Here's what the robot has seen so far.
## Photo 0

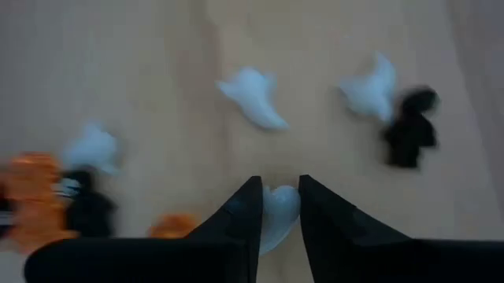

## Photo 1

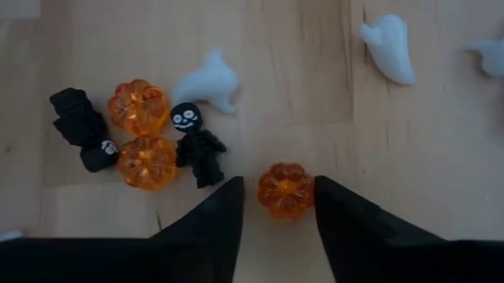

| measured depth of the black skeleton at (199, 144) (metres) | 0.102 |
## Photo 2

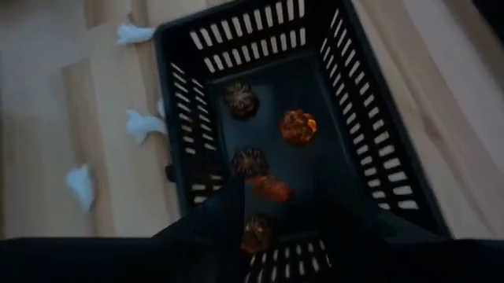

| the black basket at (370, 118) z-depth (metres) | 0.139 |
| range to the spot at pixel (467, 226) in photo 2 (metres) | 0.151 |
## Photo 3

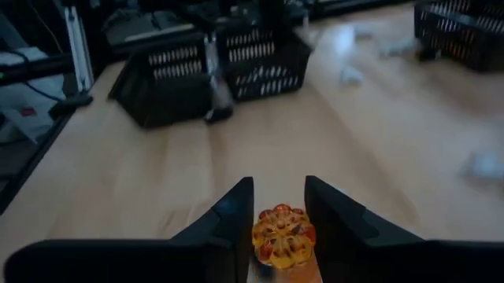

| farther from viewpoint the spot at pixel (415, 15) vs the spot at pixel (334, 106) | spot at pixel (415, 15) |
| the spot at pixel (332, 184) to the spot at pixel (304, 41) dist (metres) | 0.181 |
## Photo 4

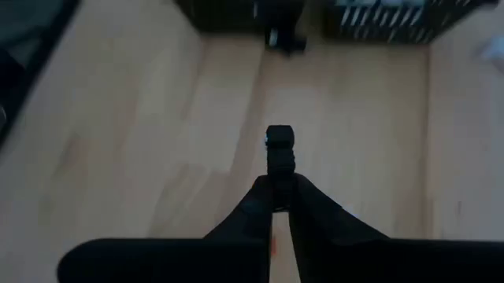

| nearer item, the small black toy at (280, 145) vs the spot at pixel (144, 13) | small black toy at (280, 145) |
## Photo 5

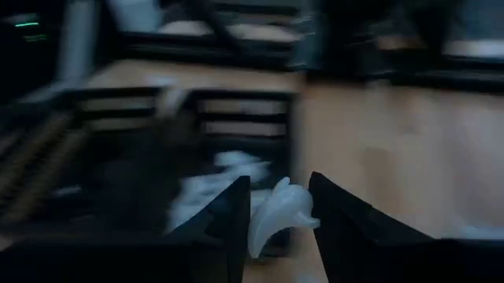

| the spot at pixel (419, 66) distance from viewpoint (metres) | 0.337 |
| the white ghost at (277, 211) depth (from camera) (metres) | 0.098 |
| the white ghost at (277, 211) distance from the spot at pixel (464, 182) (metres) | 0.224 |
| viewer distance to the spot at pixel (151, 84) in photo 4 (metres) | 0.219 |
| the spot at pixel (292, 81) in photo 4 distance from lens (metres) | 0.211 |
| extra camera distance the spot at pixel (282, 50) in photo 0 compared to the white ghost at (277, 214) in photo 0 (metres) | 0.022 |
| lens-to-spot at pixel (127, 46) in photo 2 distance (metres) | 0.226 |
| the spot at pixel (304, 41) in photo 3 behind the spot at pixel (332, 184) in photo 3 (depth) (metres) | 0.098 |
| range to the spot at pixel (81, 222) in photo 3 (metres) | 0.211 |
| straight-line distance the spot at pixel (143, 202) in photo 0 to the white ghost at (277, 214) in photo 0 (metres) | 0.063 |
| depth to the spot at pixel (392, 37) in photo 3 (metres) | 0.427 |
